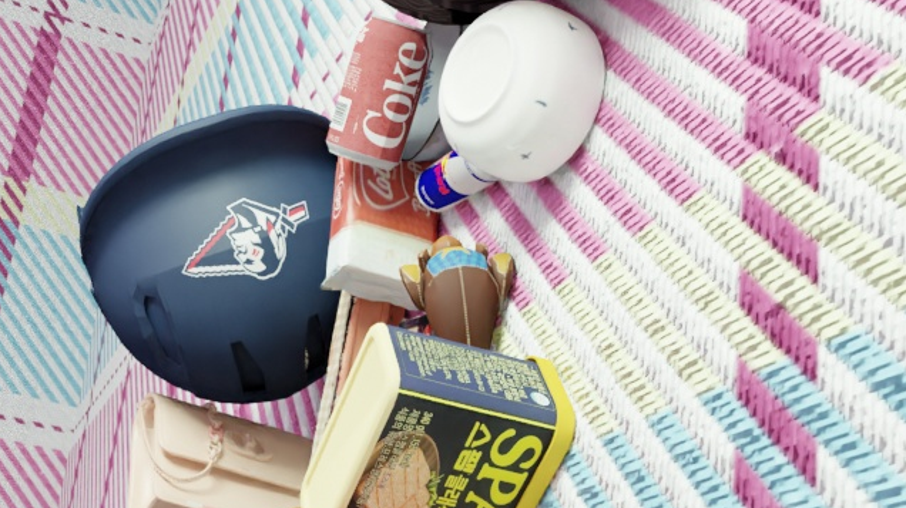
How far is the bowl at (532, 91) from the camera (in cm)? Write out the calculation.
Endpoints: (521, 0), (521, 182)
Actual size ≈ 10.7 cm
Size in pixels = 182 - 0 = 182 px
Focal length ≈ 1310 px
Depth = focal length × actual size / size in pixels = 1310 × 10.7 / 182 = 77.0 cm
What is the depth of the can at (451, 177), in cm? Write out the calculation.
Endpoints: (416, 196), (497, 180)
Actual size ≈ 5.5 cm
Size in pixels = √((497 - 416)² + (196 - 180)²) = 83 px
Depth = focal length × actual size / size in pixels = 1310 × 5.5 / 83 = 86.8 cm
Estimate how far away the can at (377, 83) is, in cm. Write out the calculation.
Endpoints: (400, 22), (358, 163)
Actual size ≈ 10.1 cm
Size in pixels = √((400 - 358)² + (163 - 22)²) = 147 px
Depth = focal length × actual size / size in pixels = 1310 × 10.1 / 147 = 90.0 cm
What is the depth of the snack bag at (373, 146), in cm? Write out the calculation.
Endpoints: (384, 19), (377, 302)
Actual size ≈ 21.0 cm
Size in pixels = √((384 - 377)² + (302 - 19)²) = 283 px
Depth = focal length × actual size / size in pixels = 1310 × 21.0 / 283 = 97.2 cm
